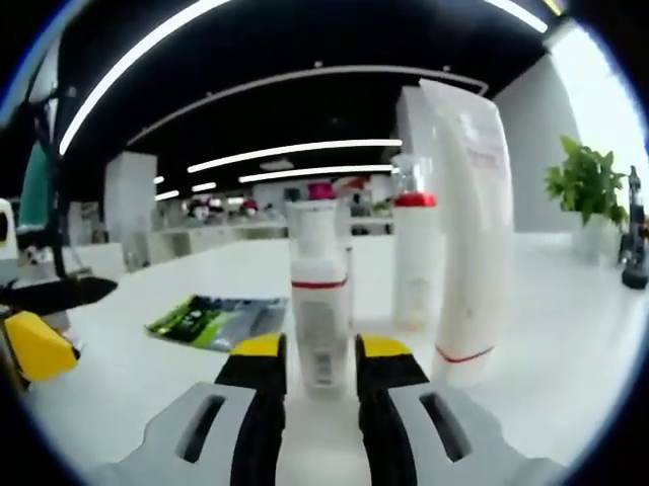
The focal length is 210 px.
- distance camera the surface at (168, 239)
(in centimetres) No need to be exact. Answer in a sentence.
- The distance between the lens and the surface at (168, 239) is 279 centimetres.
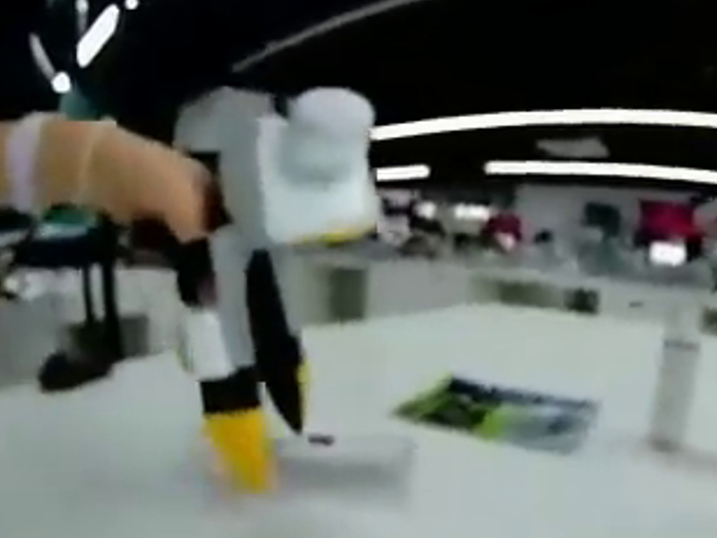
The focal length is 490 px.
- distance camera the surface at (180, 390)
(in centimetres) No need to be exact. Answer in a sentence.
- The distance between the lens and the surface at (180, 390) is 46 centimetres.
